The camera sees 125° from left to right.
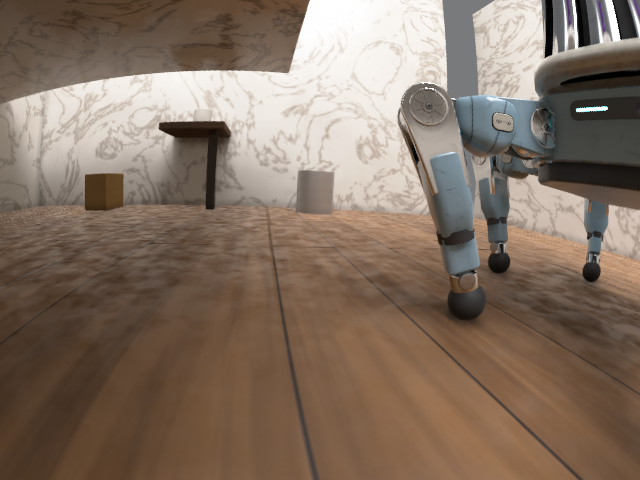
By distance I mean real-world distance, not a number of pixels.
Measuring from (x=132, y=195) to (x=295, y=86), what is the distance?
44.53 inches

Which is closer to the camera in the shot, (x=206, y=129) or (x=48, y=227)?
(x=48, y=227)

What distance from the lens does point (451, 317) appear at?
1.022 ft

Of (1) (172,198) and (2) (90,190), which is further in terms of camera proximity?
(1) (172,198)

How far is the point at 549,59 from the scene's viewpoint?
18.7cm

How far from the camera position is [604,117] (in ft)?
0.54

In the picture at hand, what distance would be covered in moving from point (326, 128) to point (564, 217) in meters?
1.43

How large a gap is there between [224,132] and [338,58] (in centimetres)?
82.3

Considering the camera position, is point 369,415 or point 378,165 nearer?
point 369,415

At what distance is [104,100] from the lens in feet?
4.22

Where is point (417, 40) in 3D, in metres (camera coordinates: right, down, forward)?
(0.652, -1.334, 1.571)

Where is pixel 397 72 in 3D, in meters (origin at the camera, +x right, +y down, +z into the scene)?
(0.488, -1.055, 1.596)

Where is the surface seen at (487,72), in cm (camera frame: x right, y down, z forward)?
(122.6, -122.6, 165.8)

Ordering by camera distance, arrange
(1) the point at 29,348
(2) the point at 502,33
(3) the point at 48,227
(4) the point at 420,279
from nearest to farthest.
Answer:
(1) the point at 29,348, (4) the point at 420,279, (3) the point at 48,227, (2) the point at 502,33

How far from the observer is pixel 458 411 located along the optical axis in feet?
0.52

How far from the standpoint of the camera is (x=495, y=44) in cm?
151.0

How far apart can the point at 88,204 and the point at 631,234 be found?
253.6 centimetres

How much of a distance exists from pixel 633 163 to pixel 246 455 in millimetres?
363

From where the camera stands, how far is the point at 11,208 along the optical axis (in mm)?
1020

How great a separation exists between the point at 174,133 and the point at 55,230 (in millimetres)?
839

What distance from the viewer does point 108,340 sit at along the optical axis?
204 millimetres

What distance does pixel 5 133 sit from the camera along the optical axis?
2.861 feet

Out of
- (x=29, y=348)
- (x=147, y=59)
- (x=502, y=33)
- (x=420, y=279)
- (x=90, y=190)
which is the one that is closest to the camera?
(x=29, y=348)
